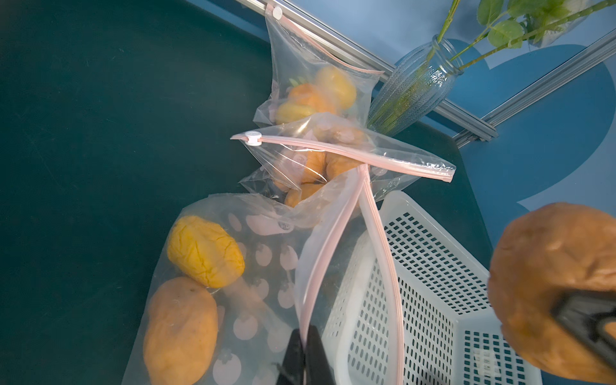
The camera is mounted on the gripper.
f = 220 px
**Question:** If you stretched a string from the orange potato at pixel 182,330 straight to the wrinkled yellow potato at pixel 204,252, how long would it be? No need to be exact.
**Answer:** 6 cm.

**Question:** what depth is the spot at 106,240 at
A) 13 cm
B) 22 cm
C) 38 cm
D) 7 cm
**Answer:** B)

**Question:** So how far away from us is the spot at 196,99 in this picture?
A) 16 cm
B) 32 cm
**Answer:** B)

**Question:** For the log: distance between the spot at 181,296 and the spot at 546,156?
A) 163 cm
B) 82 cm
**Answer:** B)

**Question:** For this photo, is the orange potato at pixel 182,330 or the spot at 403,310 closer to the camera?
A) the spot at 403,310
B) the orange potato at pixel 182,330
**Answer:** B)

